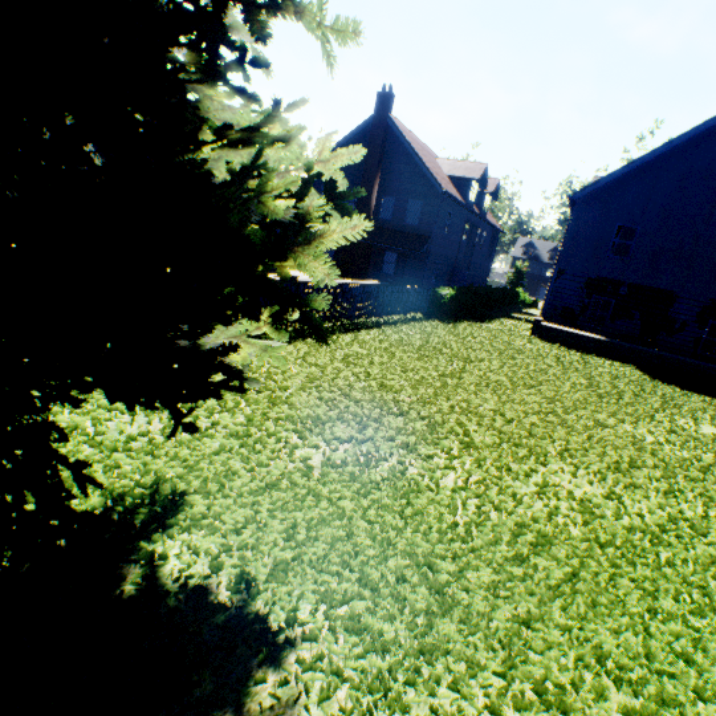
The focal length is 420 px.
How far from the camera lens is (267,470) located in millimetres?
4907

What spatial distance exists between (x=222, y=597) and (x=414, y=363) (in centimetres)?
805

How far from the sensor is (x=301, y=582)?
344cm

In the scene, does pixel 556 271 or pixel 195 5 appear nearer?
pixel 195 5

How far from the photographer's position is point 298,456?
17.7ft

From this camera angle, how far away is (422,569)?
3.74 metres

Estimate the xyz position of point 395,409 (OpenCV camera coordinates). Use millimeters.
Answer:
(701, 932, 7666)

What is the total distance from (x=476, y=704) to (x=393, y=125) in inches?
1196

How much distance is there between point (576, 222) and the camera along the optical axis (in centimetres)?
2056

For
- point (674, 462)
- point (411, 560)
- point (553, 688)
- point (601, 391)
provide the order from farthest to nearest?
point (601, 391), point (674, 462), point (411, 560), point (553, 688)

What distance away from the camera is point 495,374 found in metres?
11.0

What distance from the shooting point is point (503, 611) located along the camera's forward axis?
11.2 ft

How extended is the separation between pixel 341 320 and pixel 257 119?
36.6ft

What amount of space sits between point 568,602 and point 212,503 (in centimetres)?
340

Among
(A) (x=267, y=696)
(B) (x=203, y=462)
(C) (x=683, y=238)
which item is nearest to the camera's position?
(A) (x=267, y=696)

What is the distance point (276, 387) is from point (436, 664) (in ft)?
17.2

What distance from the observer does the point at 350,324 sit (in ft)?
47.2

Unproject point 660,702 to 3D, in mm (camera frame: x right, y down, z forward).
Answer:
(2203, 2501, 2927)

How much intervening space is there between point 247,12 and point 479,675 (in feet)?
13.0

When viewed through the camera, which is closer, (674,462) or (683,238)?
(674,462)

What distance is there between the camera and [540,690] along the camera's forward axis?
2827 millimetres

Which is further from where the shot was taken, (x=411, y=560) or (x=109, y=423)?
(x=109, y=423)

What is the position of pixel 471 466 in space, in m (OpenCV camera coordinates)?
(1.64, 1.55, 5.98)
